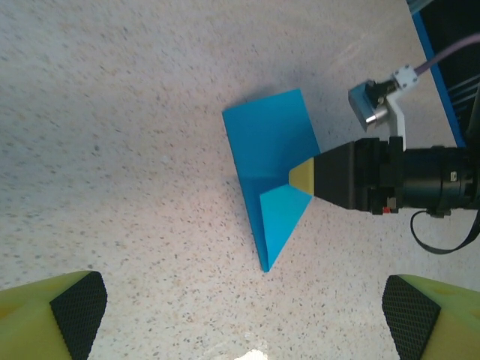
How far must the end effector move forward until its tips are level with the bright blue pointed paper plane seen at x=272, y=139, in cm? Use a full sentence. Ignoring sideways offset, the bright blue pointed paper plane seen at x=272, y=139 is ahead of the fingertips along the gripper's pointing direction by 26.2 cm.
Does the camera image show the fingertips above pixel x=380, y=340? Yes.
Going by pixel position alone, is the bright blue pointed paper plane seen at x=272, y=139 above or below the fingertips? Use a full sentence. The bright blue pointed paper plane seen at x=272, y=139 appears above the fingertips in the picture.
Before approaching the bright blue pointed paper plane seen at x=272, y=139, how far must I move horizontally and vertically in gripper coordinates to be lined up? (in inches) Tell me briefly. It's 1.3 in to the right and 1.6 in down.
